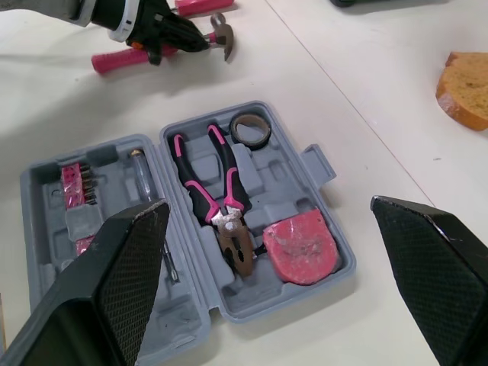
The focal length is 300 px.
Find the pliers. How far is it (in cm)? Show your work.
Location: (234, 239)
Opposite edges: (193, 211), (247, 192)
Size in the image = sqrt((247 - 193)^2 + (211 - 192)^2) = 57 px
True size ≈ 5.2 cm
Depth = focal length * true size / size in the image = 300 * 5.2 / 57 = 27.4 cm
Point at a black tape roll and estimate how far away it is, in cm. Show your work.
Location: (249, 120)
Opposite edges: (230, 122), (269, 138)
Size in the image = sqrt((269 - 230)^2 + (138 - 122)^2) = 42 px
True size ≈ 4.4 cm
Depth = focal length * true size / size in the image = 300 * 4.4 / 42 = 31.4 cm
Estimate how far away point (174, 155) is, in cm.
28.9
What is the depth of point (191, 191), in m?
0.272
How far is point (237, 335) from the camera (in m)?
0.233
